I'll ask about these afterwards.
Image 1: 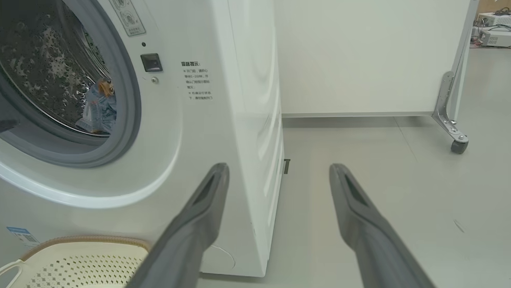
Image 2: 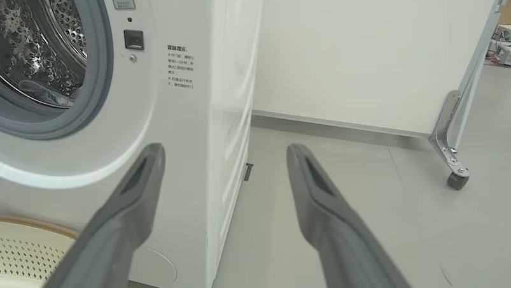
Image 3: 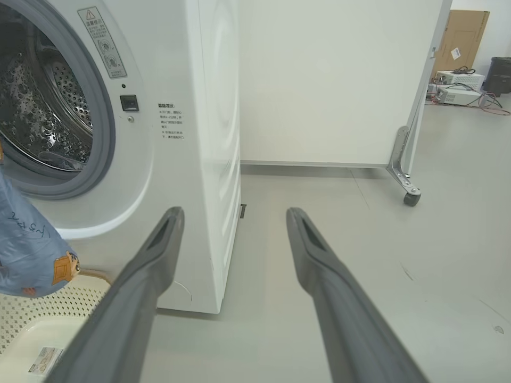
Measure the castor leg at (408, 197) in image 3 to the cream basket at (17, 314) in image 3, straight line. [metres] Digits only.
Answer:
1.165
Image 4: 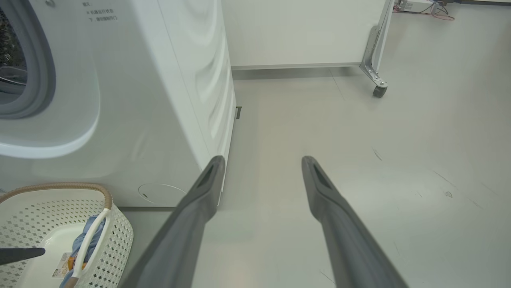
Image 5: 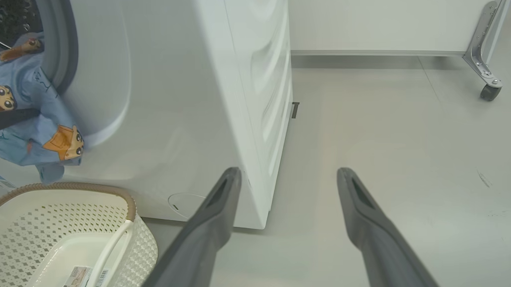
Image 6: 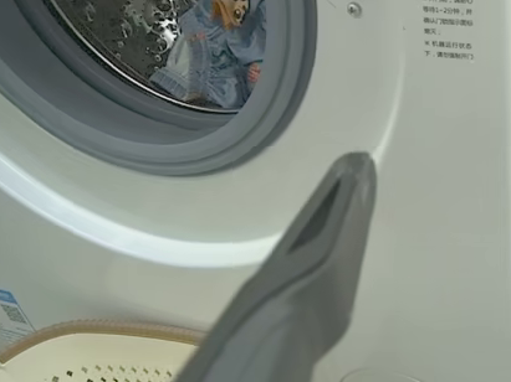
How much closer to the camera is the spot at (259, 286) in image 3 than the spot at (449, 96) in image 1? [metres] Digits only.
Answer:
0.247
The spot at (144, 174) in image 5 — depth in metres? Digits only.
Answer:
0.378
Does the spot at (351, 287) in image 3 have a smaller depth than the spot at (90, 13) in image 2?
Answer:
Yes
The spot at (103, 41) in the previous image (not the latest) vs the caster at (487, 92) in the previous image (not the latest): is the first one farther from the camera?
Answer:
No
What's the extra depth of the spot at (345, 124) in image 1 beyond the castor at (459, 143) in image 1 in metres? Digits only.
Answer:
0.318
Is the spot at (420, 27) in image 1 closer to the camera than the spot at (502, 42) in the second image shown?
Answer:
Yes
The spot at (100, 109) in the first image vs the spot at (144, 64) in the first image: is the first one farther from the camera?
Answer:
Yes
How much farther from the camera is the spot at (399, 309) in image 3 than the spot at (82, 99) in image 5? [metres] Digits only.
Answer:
0.276
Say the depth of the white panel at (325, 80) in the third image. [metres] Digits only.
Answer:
0.919
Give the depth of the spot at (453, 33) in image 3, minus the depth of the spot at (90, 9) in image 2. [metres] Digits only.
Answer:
2.443
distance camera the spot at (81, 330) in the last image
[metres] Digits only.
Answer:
0.633
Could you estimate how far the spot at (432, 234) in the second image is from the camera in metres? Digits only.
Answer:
0.776
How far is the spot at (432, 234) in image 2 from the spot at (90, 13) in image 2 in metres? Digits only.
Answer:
0.832
